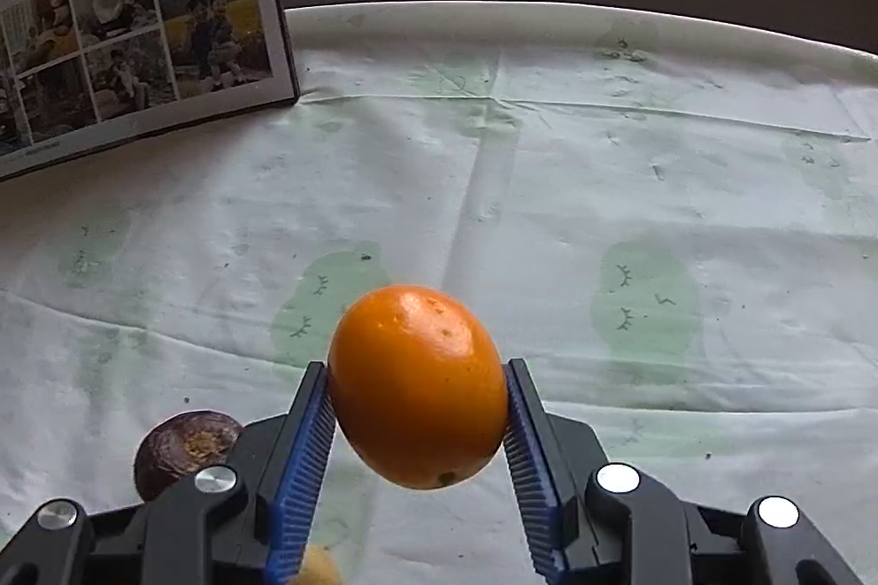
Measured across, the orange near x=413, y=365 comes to 3 centimeters.
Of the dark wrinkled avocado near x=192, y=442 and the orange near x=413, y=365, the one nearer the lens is the orange.
